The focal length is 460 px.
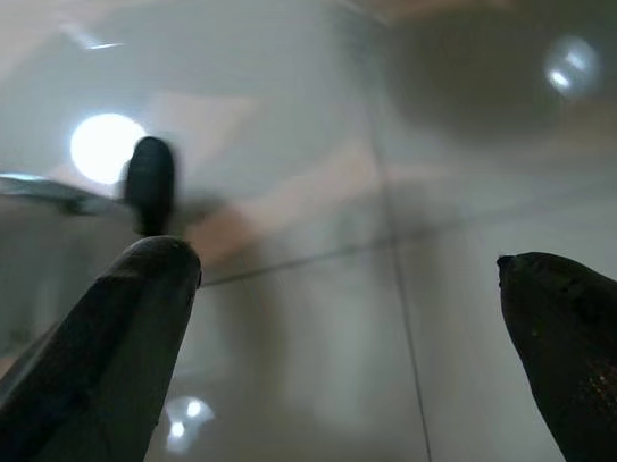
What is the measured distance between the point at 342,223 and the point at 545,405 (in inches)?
22.24

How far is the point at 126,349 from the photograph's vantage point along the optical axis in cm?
6.7

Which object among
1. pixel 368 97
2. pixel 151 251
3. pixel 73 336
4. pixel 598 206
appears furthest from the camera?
pixel 598 206

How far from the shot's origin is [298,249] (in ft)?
2.11

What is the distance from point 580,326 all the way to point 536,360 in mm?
19

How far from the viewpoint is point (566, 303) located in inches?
2.94

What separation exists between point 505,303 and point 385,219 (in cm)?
57.2

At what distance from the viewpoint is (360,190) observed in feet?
2.13

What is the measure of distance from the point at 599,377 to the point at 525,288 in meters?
0.02

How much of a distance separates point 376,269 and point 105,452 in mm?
624

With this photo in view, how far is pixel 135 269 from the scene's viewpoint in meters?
0.08

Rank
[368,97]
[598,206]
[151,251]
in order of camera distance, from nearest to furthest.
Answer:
[151,251] < [368,97] < [598,206]

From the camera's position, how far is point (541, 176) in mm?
807

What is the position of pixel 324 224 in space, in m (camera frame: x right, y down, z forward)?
(0.023, -0.010, 0.643)

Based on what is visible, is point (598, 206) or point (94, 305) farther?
point (598, 206)

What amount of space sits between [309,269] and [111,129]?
1.040ft

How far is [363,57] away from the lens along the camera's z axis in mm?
628

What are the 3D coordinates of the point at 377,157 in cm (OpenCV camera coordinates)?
(9.9, -10.6, 65.2)

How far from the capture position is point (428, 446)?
788mm

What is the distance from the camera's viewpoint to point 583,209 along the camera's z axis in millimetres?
827

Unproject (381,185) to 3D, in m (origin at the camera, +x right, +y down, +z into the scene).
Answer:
(0.105, -0.066, 0.658)

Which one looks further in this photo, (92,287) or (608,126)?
(608,126)
